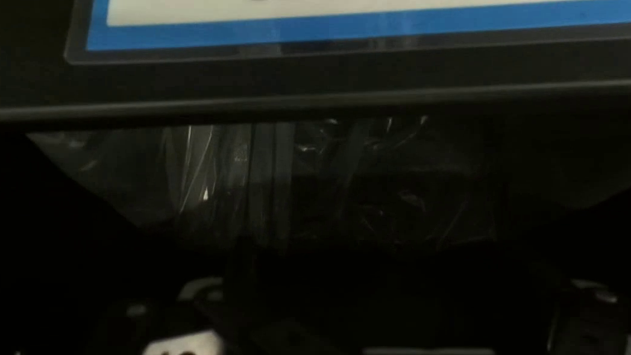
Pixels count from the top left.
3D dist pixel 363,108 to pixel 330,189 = 37.5 centimeters
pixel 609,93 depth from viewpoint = 16.6 centimeters
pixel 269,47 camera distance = 16.9 centimeters
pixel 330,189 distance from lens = 54.2 centimeters
